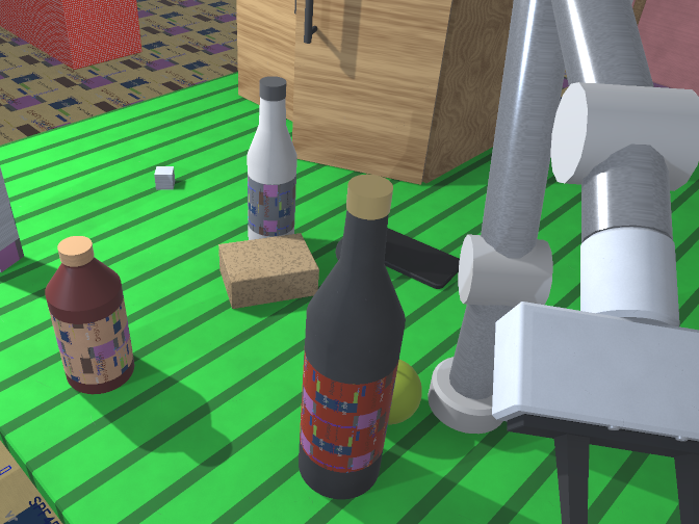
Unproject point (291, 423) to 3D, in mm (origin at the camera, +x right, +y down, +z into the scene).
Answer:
(-57, 159, 661)

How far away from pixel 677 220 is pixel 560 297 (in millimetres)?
295

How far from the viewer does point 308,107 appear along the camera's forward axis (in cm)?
102.2

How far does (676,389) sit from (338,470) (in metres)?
0.309

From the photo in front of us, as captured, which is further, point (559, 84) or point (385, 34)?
point (385, 34)

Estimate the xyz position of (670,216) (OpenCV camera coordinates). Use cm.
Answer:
(17.7, -2.5, 38.4)

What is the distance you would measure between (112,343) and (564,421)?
45.3 cm

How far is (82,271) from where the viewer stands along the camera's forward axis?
600 mm

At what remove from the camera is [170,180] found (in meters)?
0.974

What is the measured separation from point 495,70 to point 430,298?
1.386 feet

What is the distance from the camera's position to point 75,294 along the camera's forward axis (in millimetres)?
599

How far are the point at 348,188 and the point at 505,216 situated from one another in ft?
0.568

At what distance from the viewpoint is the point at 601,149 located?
38.9 centimetres

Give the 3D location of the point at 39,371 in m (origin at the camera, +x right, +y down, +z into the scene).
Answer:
(-0.324, 0.115, 0.685)

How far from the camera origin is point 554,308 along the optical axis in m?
0.351

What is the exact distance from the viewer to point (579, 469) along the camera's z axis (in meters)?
0.335

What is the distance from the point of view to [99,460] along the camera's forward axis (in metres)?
0.608

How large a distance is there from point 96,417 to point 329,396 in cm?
26.7

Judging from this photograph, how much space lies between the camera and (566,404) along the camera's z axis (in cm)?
33.2
